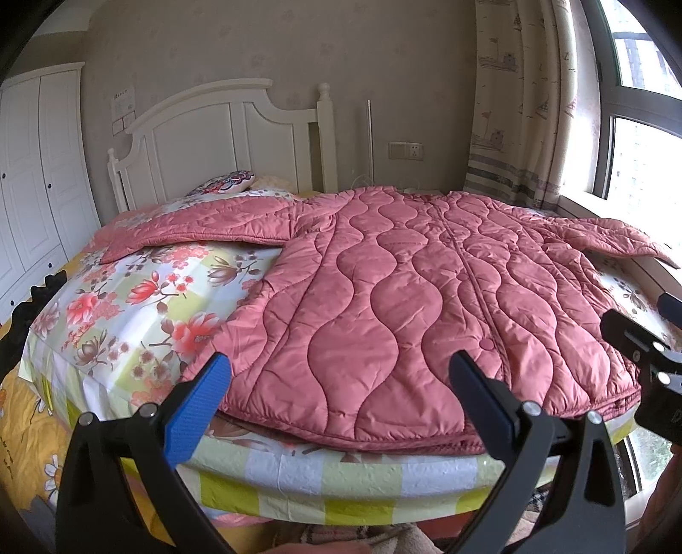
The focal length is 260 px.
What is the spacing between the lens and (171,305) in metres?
0.288

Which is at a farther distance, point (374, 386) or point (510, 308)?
point (510, 308)

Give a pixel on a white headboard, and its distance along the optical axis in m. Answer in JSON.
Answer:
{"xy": [222, 136], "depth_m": 1.112}

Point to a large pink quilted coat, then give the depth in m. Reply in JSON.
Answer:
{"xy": [405, 298], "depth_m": 0.268}

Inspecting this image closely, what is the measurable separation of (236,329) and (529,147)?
98.1 centimetres

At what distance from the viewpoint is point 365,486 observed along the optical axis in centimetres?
13.9

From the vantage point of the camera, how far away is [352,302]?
0.268 m

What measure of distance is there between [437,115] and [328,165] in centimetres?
61.2

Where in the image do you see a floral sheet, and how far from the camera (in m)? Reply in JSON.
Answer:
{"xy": [128, 307], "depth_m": 0.261}

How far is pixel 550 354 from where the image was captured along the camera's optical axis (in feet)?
0.575

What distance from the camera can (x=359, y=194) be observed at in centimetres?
58.0

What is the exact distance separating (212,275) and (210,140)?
1.165 meters

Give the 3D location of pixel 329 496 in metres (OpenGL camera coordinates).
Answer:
(-0.008, -0.149, -0.138)

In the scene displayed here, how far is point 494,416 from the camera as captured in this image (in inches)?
2.59

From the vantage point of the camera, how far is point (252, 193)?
0.598m

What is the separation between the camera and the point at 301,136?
3.698 feet

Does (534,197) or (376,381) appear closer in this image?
(376,381)

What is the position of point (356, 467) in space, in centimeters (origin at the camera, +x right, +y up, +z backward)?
(1.1, -12.9, -15.0)

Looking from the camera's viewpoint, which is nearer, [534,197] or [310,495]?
[310,495]

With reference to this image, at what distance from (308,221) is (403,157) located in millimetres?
976

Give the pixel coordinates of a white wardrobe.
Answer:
(34, 179)
